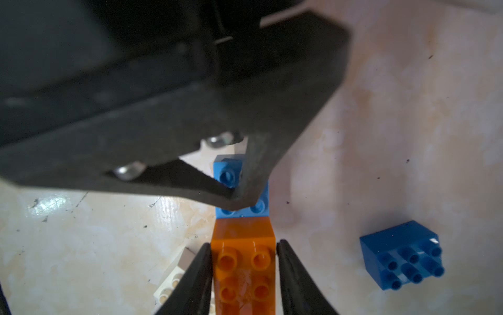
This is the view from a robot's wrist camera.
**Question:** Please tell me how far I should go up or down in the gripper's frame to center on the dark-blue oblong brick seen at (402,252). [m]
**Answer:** down by 0.036 meters

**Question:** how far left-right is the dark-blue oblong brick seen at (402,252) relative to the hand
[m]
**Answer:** right by 0.119 meters

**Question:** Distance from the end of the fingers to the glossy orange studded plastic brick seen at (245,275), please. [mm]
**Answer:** 10 millimeters

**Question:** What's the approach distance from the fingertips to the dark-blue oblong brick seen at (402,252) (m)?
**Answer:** 0.027 meters

